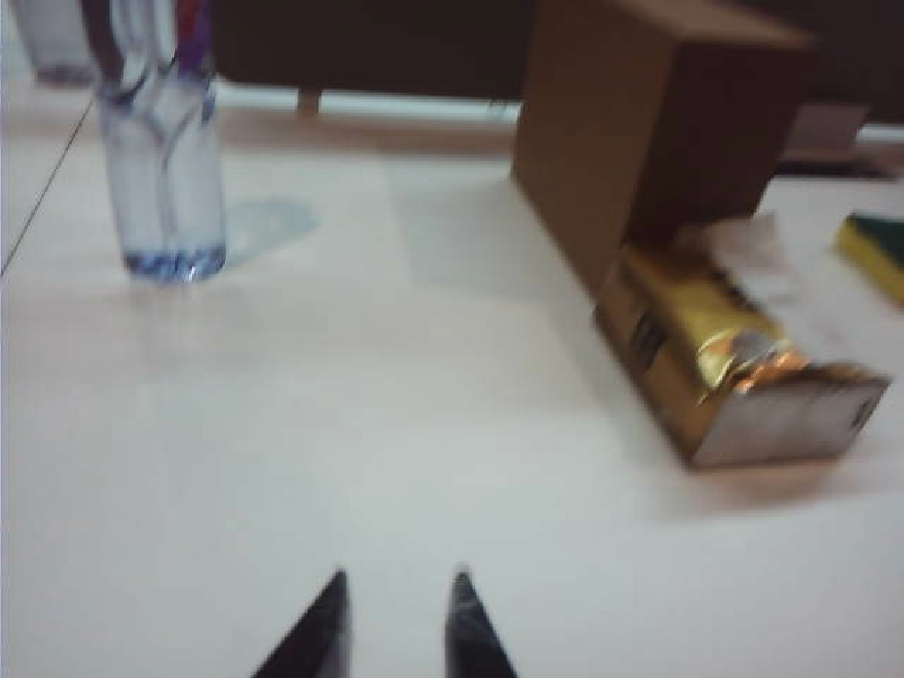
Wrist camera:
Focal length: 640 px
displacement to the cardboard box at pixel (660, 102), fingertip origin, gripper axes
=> Approximately 0.115 m to the right, 0.022 m up and 0.314 m forward.
